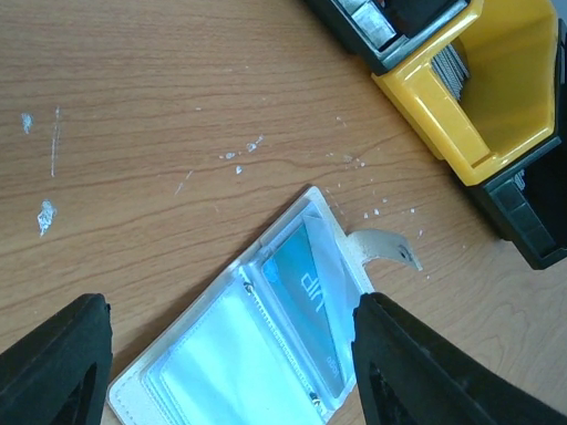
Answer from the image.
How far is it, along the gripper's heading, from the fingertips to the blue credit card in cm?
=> Approx. 11.0 cm
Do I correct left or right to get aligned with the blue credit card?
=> Right
